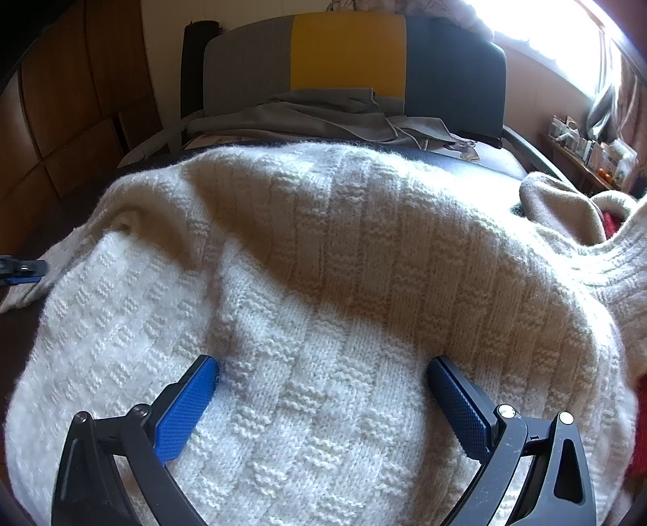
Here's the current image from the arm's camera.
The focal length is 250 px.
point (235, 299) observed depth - 4.3 inches
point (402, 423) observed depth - 3.3 inches
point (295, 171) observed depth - 4.2 inches
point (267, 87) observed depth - 25.9 inches
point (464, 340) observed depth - 3.7 inches
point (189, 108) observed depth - 30.3 inches
